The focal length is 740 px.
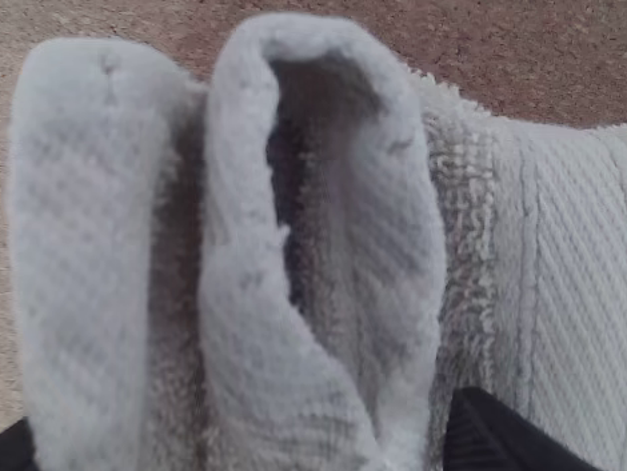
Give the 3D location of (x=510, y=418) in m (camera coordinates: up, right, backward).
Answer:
(-0.021, 0.023, -0.080)

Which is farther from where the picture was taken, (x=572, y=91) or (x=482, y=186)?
(x=572, y=91)

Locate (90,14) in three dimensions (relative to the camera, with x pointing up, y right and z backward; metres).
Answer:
(0.044, -0.043, -0.133)

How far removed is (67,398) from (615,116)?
0.121 meters

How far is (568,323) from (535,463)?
57 millimetres

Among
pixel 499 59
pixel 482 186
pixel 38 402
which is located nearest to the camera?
pixel 38 402

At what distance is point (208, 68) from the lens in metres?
0.136

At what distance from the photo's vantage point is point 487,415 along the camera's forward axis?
0.268ft

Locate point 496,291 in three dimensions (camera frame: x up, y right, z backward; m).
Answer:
(-0.009, 0.030, -0.119)

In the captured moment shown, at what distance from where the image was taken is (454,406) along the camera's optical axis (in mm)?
94

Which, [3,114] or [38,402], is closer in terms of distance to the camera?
[38,402]

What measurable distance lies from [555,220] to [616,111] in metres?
0.044

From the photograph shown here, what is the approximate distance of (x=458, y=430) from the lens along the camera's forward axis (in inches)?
3.59

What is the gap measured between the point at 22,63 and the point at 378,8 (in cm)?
7.1

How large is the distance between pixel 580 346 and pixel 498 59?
0.059 meters

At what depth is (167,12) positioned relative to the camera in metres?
0.134

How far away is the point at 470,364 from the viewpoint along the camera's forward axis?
12.0cm

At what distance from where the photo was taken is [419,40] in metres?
0.139

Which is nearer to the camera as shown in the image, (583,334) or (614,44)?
(583,334)

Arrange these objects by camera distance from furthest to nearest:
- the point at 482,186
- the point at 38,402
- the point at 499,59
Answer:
the point at 499,59
the point at 482,186
the point at 38,402

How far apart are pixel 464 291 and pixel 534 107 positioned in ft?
0.155

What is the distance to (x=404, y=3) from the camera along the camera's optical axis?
0.138 metres

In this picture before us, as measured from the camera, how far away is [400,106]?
0.101m
